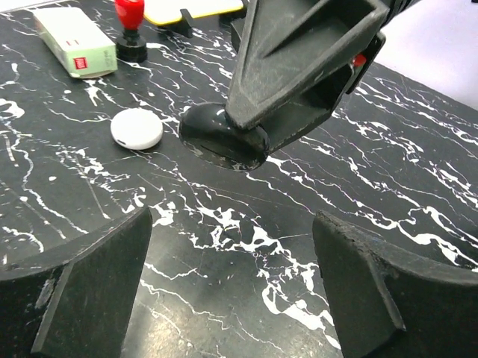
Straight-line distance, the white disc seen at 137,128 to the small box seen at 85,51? 11.8 cm.
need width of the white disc 4.9 cm.
